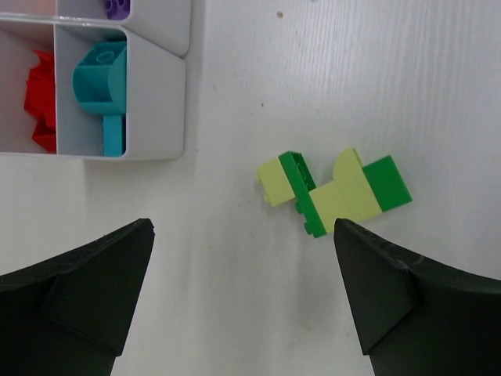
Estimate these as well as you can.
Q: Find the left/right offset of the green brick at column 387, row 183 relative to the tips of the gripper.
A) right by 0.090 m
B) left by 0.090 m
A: A)
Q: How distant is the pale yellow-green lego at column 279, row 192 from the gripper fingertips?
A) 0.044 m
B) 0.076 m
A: B)
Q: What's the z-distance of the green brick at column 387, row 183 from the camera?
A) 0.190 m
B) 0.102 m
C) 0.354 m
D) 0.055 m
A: A)
